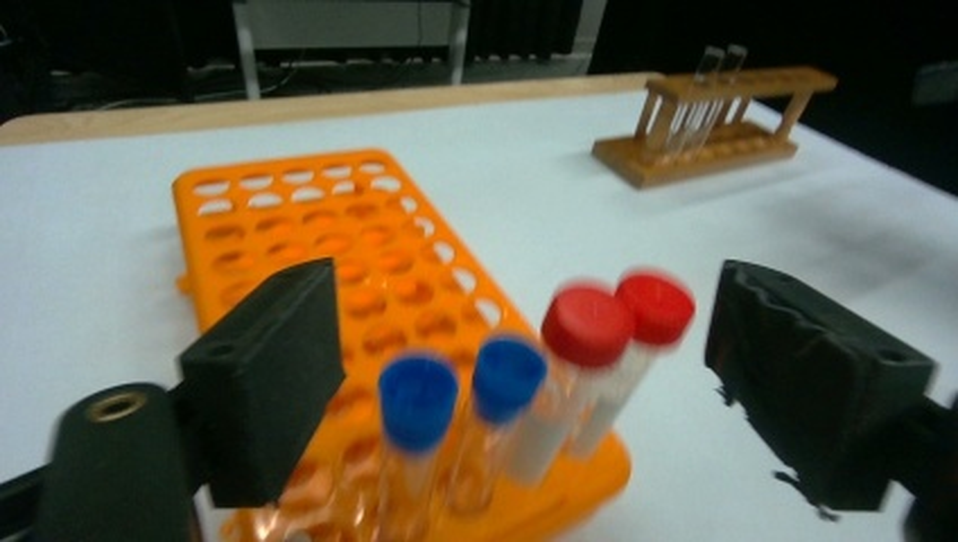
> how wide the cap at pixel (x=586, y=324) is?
about 1.9 cm
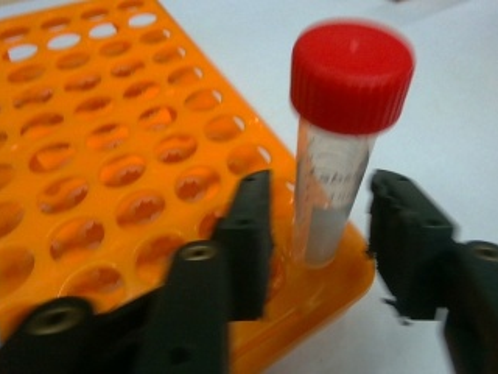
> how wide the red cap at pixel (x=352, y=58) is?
about 1.9 cm
